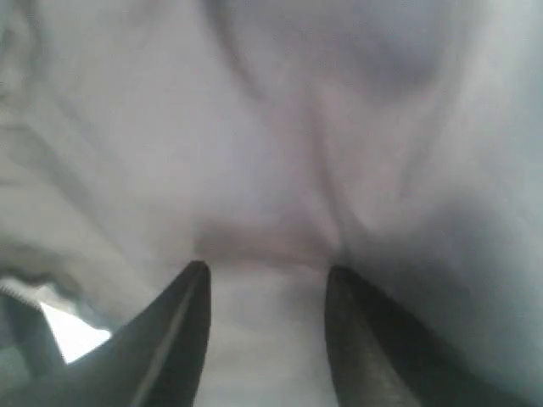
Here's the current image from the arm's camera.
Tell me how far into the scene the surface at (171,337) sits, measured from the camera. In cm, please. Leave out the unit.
7.8
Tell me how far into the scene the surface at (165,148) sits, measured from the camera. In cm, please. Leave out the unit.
13.5
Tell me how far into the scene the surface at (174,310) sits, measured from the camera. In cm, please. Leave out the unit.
8.8
